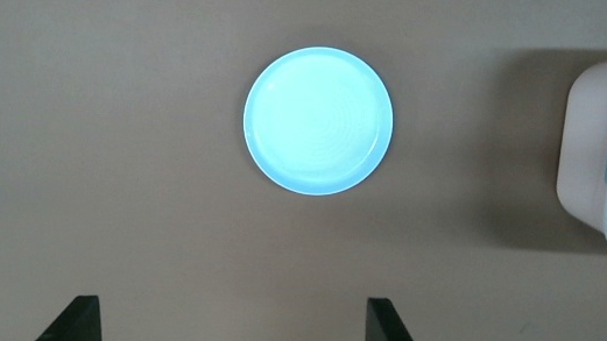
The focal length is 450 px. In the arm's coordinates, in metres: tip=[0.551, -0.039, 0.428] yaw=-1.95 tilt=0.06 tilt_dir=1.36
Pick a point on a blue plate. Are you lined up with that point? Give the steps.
Blue plate: pixel (318, 107)
Going straight down, the gripper lands at: (274, 168)
Offset right in the picture: about 0.058 m
Offset up in the picture: about 0.077 m
Picture right, in the arm's axes = (cos(yaw), sin(yaw)) = (cos(-1.95), sin(-1.95)) = (-0.370, -0.929)
Picture up, in the arm's axes = (-sin(yaw), cos(yaw)) = (0.929, -0.370)
Move = offset right * picture right + offset up * picture up = 0.058 * (-0.370, -0.929) + 0.077 * (0.929, -0.370) = (0.050, -0.082) m
New position = tip + move = (0.551, -0.039) + (0.050, -0.082) = (0.601, -0.121) m
Distance to move = sqrt(0.050^2 + (-0.082)^2) = 0.096 m
Lined up (within 0.02 m)? 0.096 >= 0.02, so no
